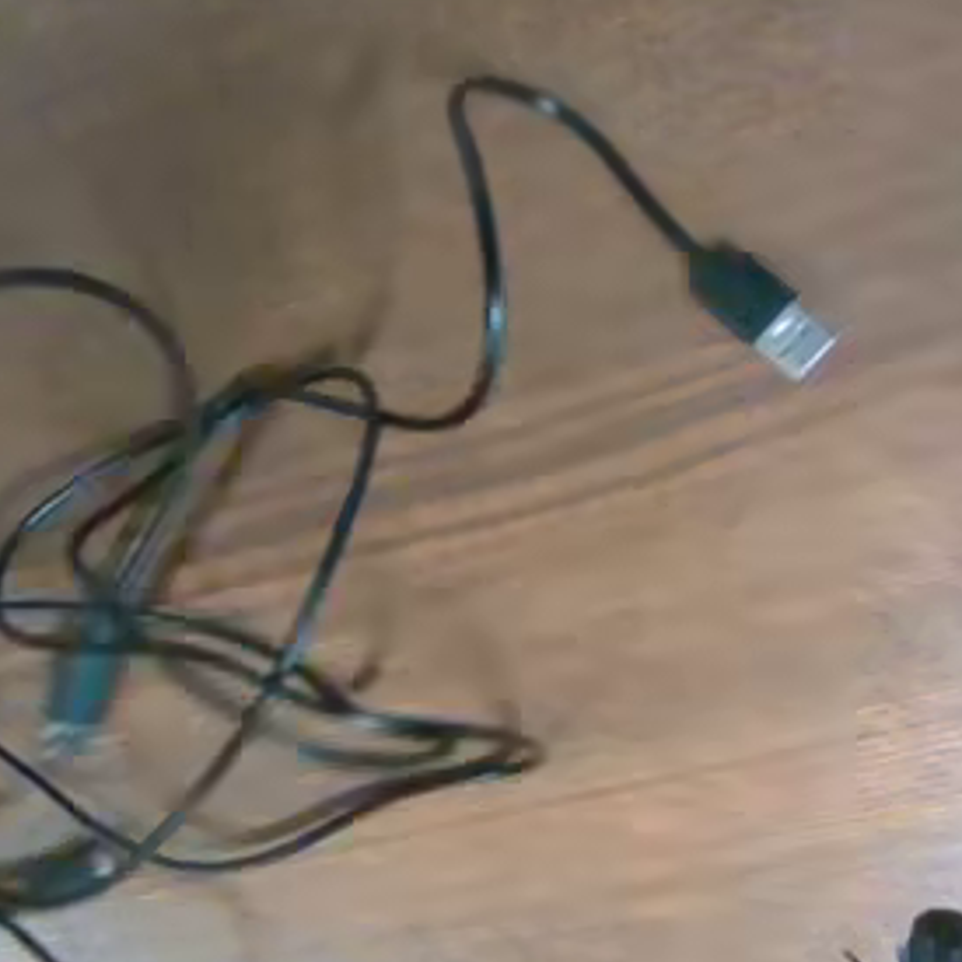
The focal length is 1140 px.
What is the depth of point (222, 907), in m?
0.322
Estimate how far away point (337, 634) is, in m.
0.304
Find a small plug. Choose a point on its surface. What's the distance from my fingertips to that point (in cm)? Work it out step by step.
Where the fingertips would meet: at (397, 959), depth ~ 9.5 cm
Small plug: at (746, 299), depth ~ 26.7 cm
Forward = object depth - fingertip depth = 26.7 - 9.5 = 17.2 cm
Right of the fingertips ~ 8.2 cm
Down from the fingertips ~ -9.2 cm
Total distance = sqrt(forward**2 + right**2 + down**2) = sqrt(17.2**2 + 8.2**2 + (-9.2)**2) = 21.2 cm
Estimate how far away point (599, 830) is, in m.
0.288
